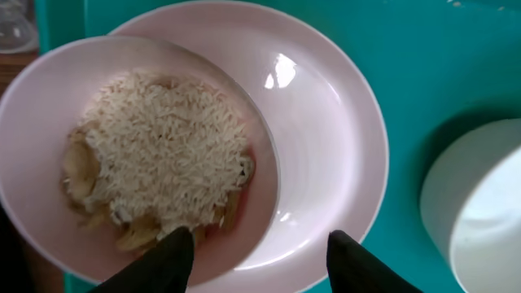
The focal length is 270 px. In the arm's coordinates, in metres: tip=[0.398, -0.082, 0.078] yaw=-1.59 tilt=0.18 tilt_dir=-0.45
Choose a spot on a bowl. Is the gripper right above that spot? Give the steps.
Bowl: at (457, 194)
Going straight down, the gripper lands at: (252, 182)
Gap right in the image ≈ 0.107 m
Gap up in the image ≈ -0.002 m
Image right, in the arm's axes = (cos(yaw), sin(yaw)) = (cos(-1.59), sin(-1.59)) = (-0.019, -1.000)
Image up, in the arm's axes = (-sin(yaw), cos(yaw)) = (1.000, -0.019)
Move = gap right × image right + gap up × image up = 0.107 × (-0.019, -1.000) + (-0.002) × (1.000, -0.019) = (-0.004, -0.107) m
New position = tip + move = (0.398, -0.082) + (-0.004, -0.107) = (0.394, -0.189) m
Distance to move = √((-0.004)² + (-0.107)²) = 0.107 m
Lined up (within 0.02 m)? 0.107 ≥ 0.02, so no
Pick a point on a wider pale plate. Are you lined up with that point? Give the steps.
Wider pale plate: at (303, 81)
Going straight down, the gripper lands at: (252, 182)
Gap right in the image ≈ 0.028 m
Gap up in the image ≈ 0.053 m
Image right, in the arm's axes = (cos(yaw), sin(yaw)) = (cos(-1.59), sin(-1.59)) = (-0.019, -1.000)
Image up, in the arm's axes = (-sin(yaw), cos(yaw)) = (1.000, -0.019)
Move = gap right × image right + gap up × image up = 0.028 × (-0.019, -1.000) + 0.053 × (1.000, -0.019) = (0.052, -0.029) m
New position = tip + move = (0.398, -0.082) + (0.052, -0.029) = (0.450, -0.111) m
Distance to move = √(0.052² + (-0.029)²) = 0.060 m
Lined up (within 0.02 m)? 0.060 ≥ 0.02, so no
